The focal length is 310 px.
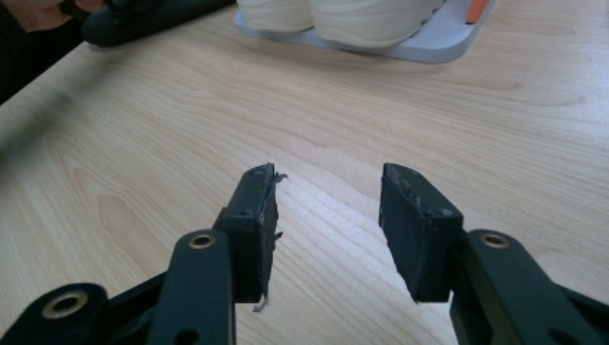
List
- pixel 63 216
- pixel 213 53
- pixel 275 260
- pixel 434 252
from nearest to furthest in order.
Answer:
pixel 434 252, pixel 275 260, pixel 63 216, pixel 213 53

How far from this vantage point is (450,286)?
0.075 meters

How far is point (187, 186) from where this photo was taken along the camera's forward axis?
0.774ft

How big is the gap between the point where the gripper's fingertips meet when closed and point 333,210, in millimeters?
77

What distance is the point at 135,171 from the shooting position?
0.865 ft

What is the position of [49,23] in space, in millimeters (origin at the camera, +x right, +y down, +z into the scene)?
(-267, -156, 326)

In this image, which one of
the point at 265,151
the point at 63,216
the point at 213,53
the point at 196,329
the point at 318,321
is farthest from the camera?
the point at 213,53

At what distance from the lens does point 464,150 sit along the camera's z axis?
18.4cm

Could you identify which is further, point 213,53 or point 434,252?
point 213,53

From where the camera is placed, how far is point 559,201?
15.3 centimetres

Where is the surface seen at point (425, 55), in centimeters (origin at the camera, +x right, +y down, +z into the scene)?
(8.9, -8.5, 22.7)

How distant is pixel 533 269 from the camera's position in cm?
6.0

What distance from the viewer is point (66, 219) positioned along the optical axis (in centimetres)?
25.7

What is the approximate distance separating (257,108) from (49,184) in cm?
21.3

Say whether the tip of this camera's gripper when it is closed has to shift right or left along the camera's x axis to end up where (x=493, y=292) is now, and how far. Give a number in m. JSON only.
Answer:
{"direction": "right", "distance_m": 0.025}

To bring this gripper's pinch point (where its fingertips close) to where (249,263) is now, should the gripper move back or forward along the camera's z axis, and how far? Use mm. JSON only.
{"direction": "back", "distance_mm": 38}

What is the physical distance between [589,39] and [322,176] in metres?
0.193

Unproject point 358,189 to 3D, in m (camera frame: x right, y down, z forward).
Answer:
(0.033, 0.010, 0.191)

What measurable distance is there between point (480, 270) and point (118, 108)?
365 mm

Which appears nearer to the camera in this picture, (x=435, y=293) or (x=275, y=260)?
(x=435, y=293)

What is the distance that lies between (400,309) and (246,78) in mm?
230

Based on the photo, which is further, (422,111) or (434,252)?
(422,111)

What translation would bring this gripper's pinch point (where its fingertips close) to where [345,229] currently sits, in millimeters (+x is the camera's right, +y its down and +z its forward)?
(15, 26, 66)

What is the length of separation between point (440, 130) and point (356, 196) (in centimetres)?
6.8

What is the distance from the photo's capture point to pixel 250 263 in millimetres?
75

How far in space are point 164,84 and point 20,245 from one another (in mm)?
190

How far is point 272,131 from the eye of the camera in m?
0.241
